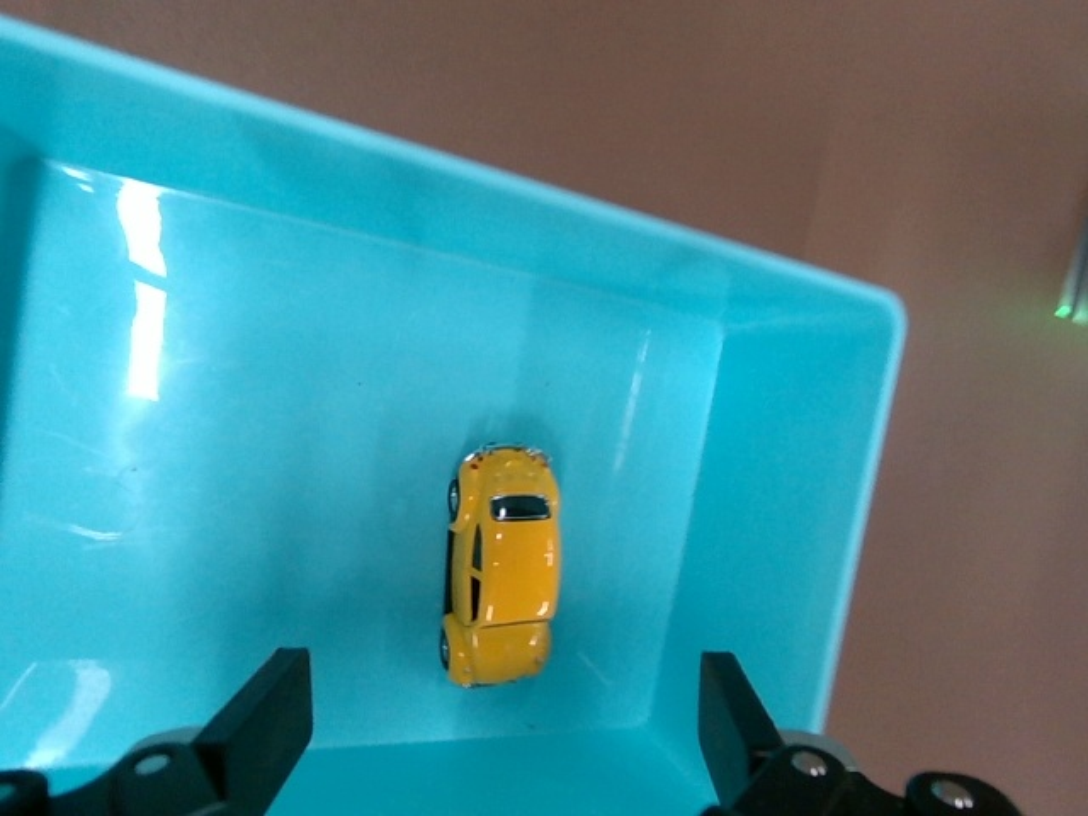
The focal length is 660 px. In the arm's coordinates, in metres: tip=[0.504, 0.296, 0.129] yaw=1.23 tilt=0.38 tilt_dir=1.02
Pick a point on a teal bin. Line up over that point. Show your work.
Teal bin: at (274, 310)
Spot straight below the gripper: (421, 527)
Error right in the image: about -0.048 m
Error up in the image: about 0.088 m
Image right, in the arm's axes = (cos(yaw), sin(yaw)) = (cos(1.23), sin(1.23)) = (0.334, 0.942)
Image up, in the arm's axes = (-sin(yaw), cos(yaw)) = (-0.942, 0.334)
Move = error right * image right + error up * image up = -0.048 * (0.334, 0.942) + 0.088 * (-0.942, 0.334) = (-0.099, -0.016) m
Goal = tip + move = (0.504, 0.296) + (-0.099, -0.016) = (0.405, 0.280) m
Length of the move = sqrt((-0.099)^2 + (-0.016)^2) = 0.100 m
Already lined up (within 0.02 m)? 0.100 >= 0.02, so no
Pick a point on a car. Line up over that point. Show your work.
Car: at (504, 548)
Spot straight below the gripper: (421, 527)
Error right in the image: about 0.023 m
Error up in the image: about 0.000 m
Image right, in the arm's axes = (cos(yaw), sin(yaw)) = (cos(1.23), sin(1.23)) = (0.334, 0.942)
Image up, in the arm's axes = (-sin(yaw), cos(yaw)) = (-0.942, 0.334)
Move = error right * image right + error up * image up = 0.023 * (0.334, 0.942) + 0.000 * (-0.942, 0.334) = (0.008, 0.022) m
Goal = tip + move = (0.504, 0.296) + (0.008, 0.022) = (0.512, 0.318) m
Length of the move = sqrt(0.008^2 + 0.022^2) = 0.023 m
Already lined up (within 0.02 m)? 0.023 >= 0.02, so no
